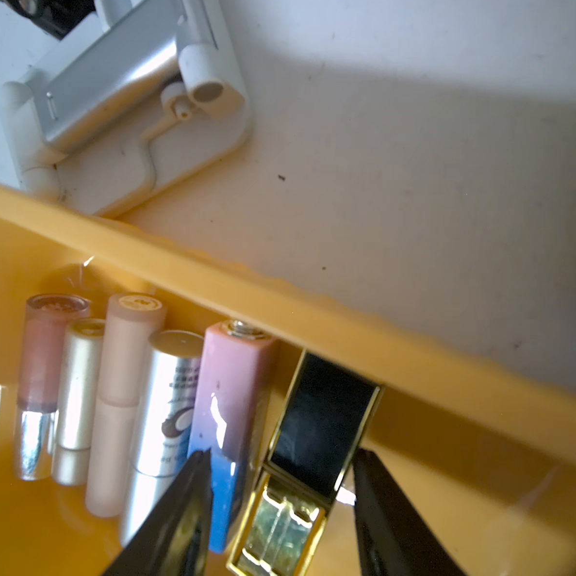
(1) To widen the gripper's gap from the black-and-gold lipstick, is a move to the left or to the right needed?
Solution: left
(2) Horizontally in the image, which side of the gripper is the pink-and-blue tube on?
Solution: left
